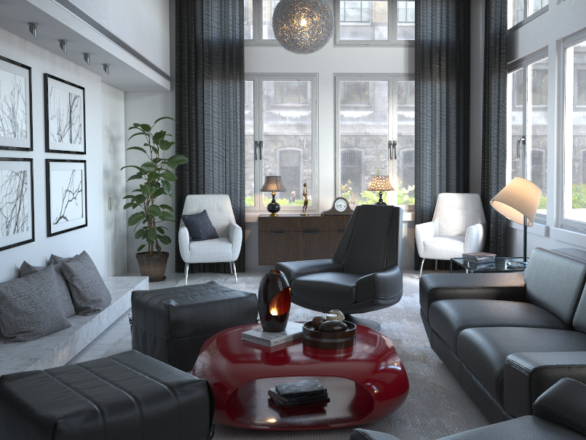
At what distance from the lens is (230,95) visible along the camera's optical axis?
665 centimetres

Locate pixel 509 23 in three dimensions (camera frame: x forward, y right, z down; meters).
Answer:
(6.19, 2.13, -1.93)

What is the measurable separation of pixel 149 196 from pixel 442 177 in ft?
9.79

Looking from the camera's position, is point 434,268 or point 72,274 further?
point 434,268

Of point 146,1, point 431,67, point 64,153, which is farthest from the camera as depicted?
point 431,67

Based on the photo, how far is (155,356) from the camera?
3581 millimetres

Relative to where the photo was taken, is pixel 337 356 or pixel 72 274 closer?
pixel 337 356

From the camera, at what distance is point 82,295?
4.23 m

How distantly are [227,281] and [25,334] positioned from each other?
9.03 ft

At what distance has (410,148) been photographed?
6823mm

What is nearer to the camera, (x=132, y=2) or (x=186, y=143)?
(x=132, y=2)

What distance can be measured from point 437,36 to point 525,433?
18.1ft

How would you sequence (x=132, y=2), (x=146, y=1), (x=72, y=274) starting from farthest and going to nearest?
(x=146, y=1)
(x=132, y=2)
(x=72, y=274)

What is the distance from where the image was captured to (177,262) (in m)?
6.78

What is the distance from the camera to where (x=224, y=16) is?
6.56 m

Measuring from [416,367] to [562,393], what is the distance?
1649mm

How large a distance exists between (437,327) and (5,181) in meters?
2.54

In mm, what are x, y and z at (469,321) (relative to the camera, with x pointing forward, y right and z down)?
(3116, 854, 492)

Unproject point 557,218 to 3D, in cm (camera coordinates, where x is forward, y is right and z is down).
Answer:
(506, 211, -1)

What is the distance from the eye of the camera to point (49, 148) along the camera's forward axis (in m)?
4.36

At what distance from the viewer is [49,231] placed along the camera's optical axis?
14.4 ft

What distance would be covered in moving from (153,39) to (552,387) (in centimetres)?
494

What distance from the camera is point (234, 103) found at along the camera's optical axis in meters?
6.63
